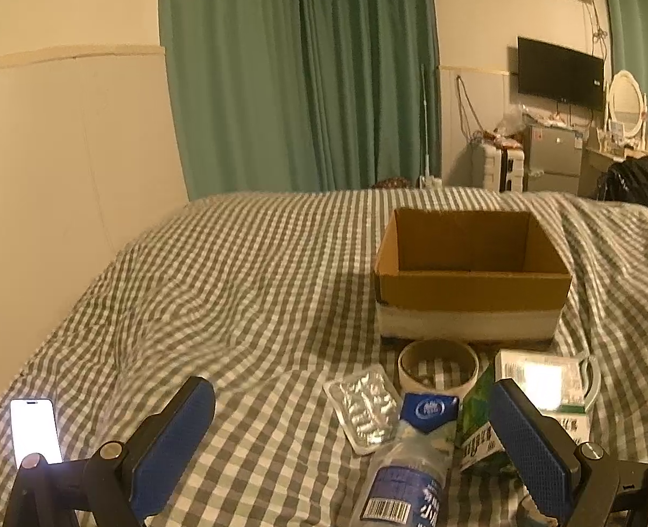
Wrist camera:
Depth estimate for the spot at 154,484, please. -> 2.4 inches
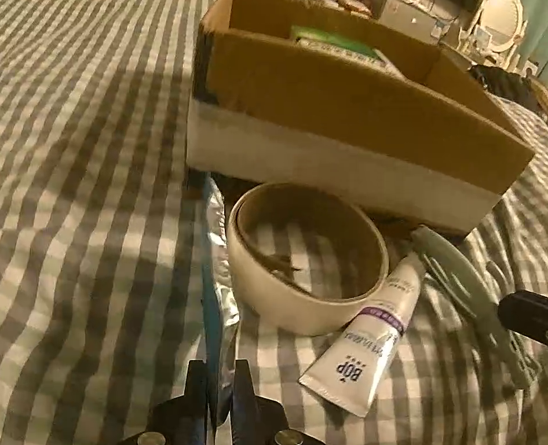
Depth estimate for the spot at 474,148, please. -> 7.4 inches
